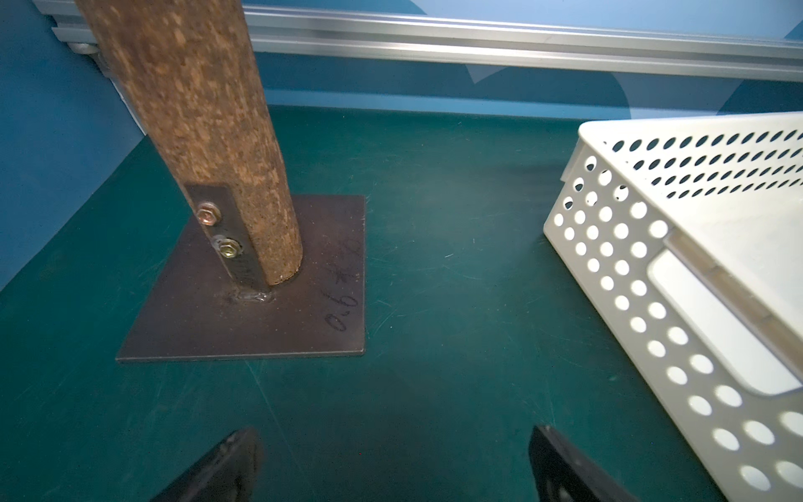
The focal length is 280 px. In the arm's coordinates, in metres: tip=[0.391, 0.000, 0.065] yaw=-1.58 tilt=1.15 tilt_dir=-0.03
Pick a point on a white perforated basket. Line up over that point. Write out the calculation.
White perforated basket: pixel (673, 227)
Spot straight below the gripper: (391, 457)
Gap right in the picture ≈ 0.126 m
Gap up in the picture ≈ 0.075 m
Picture right, in the arm's axes = (cos(yaw), sin(yaw)) = (cos(-1.58), sin(-1.58)) = (-0.009, -1.000)
Picture up, in the arm's axes = (-sin(yaw), cos(yaw)) = (1.000, -0.009)
Move = gap right * picture right + gap up * picture up = 0.126 * (-0.009, -1.000) + 0.075 * (1.000, -0.009) = (0.074, -0.127) m
Goal = tip + move = (0.391, 0.000) + (0.074, -0.127) = (0.465, -0.127) m
Length of the move = sqrt(0.074^2 + (-0.127)^2) = 0.147 m
Lined up before the move (within 0.02 m)? 0.147 >= 0.02, so no
